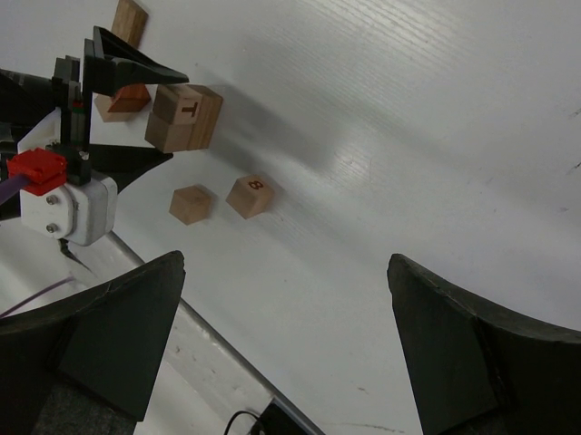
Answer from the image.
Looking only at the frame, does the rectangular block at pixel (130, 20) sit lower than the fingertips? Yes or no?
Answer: No.
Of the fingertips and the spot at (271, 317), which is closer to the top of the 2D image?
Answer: The fingertips.
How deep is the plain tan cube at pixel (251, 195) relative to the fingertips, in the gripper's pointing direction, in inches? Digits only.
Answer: 6.0
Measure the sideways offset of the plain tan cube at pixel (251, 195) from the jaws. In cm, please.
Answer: left: 4.1
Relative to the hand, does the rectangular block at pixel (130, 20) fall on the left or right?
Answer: left
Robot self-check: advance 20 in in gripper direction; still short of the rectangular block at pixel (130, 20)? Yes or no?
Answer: No.
